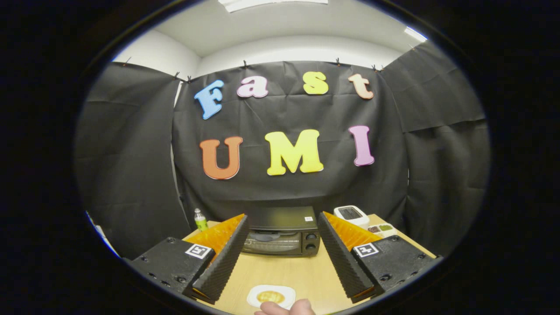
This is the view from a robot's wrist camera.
Q: If you stretched a string from the green bottle near (201, 220) straight to the toaster oven near (282, 236), how long would it be?
[a] 23.5cm
[b] 42.3cm
A: b
Q: Which one is farther, camera-wise: the small tray near (380, 229) or the toaster oven near (282, 236)?
[a] the toaster oven
[b] the small tray
A: b
Q: Which object, pixel (337, 167) or the green bottle near (201, 220), has more distance to the camera?
[a] the green bottle near (201, 220)
[b] pixel (337, 167)
A: b
Q: Report the point-to-point distance between the small tray near (380, 229) and pixel (369, 124).
[a] 77.1cm
[b] 114.6cm
A: a
Q: How far would I have to move to get from pixel (243, 191) to pixel (281, 212) in a straight line?
[a] 217.1cm
[b] 117.4cm
[c] 34.4cm
[d] 63.5cm
A: c
Q: which one closer to camera, pixel (369, 124) or pixel (338, 245)?
[a] pixel (369, 124)
[b] pixel (338, 245)
A: b
